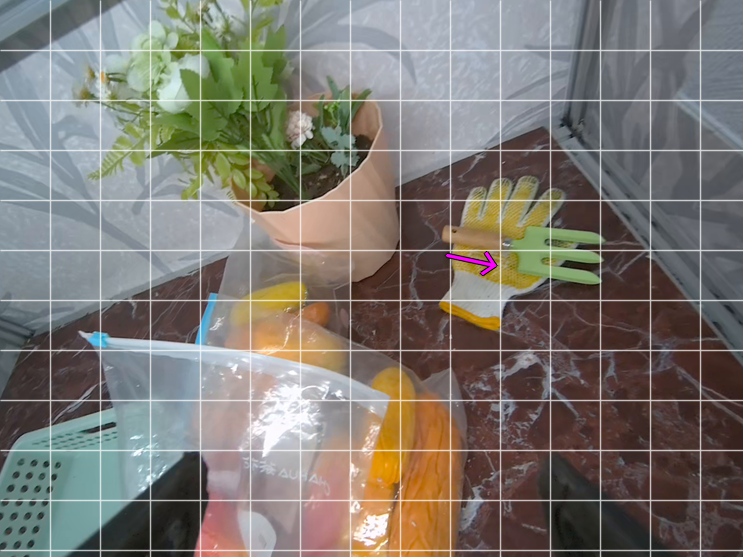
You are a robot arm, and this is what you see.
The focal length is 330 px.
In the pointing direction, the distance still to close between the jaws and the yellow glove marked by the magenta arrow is 33.3 centimeters.
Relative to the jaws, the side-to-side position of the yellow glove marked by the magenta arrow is 16.2 centimeters to the right.
